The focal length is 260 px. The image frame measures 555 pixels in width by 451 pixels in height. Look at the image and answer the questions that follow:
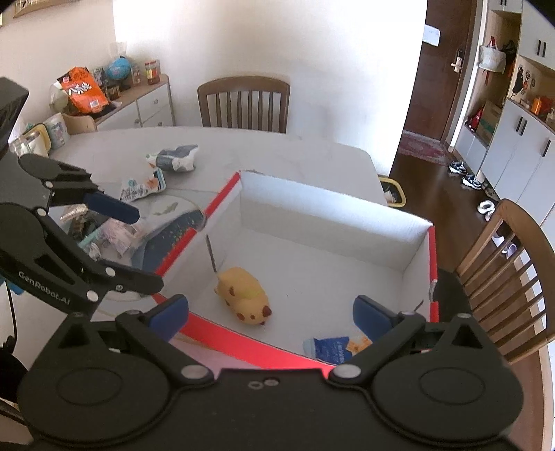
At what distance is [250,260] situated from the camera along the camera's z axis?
0.355 m

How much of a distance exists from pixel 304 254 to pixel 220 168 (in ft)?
0.848

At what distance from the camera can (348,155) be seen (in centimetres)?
54.3

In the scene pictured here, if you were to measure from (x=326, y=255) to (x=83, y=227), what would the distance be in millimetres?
414

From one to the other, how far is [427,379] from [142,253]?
38.8cm

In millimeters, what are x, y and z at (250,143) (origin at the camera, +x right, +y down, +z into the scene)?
(-44, -213, 565)

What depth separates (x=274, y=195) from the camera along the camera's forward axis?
0.328m

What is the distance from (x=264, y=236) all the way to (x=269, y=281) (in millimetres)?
75

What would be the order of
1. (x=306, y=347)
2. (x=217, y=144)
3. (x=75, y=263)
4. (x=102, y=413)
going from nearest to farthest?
(x=102, y=413) → (x=75, y=263) → (x=306, y=347) → (x=217, y=144)

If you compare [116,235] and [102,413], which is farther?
[116,235]

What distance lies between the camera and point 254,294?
0.958ft

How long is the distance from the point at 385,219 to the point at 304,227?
10.9 cm

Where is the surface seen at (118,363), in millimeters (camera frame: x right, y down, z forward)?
(-39, 33, 53)

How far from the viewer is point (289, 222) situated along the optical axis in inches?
13.71

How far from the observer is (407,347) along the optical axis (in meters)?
0.070

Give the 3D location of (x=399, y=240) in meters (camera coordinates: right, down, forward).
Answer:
(0.169, 0.005, 0.305)

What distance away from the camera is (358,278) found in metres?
0.334

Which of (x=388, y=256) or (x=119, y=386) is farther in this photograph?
(x=388, y=256)

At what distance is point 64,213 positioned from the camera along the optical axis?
38.8cm

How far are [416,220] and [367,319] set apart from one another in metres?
0.229

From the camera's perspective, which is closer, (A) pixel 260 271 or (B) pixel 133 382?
(B) pixel 133 382

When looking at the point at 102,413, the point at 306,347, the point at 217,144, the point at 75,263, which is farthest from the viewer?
the point at 217,144

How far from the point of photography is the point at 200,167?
0.502 metres
